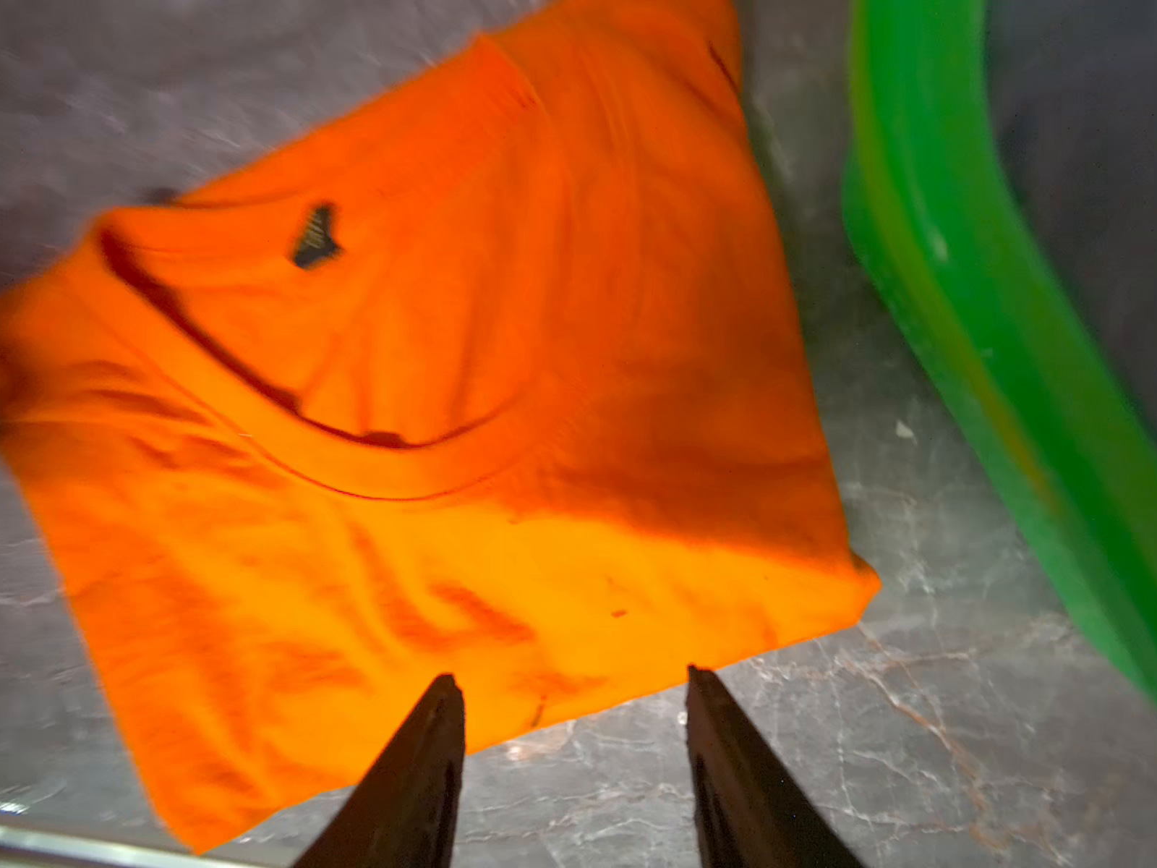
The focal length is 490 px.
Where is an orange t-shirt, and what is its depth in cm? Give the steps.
Location: (399, 399)
Edge pixels: (47, 541), (788, 284)
Span in pixels = sqrt((788 - 47)^2 + (541 - 284)^2) = 784 px
Real span ≈ 27.4 cm
Distance from the camera = focal length * real span / span in pixels = 490 * 27.4 / 784 = 17.1 cm
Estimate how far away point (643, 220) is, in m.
0.15
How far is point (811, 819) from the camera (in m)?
0.06
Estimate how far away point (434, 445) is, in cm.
16.3
